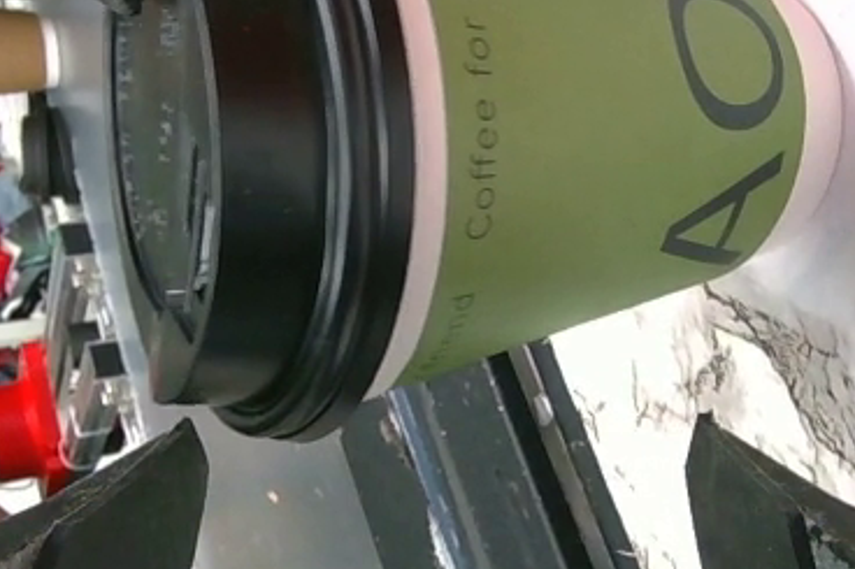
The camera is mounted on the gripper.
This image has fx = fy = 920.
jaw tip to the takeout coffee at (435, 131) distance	5.6 cm
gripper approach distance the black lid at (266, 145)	0.6 cm
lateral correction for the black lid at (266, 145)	1.9 cm to the left
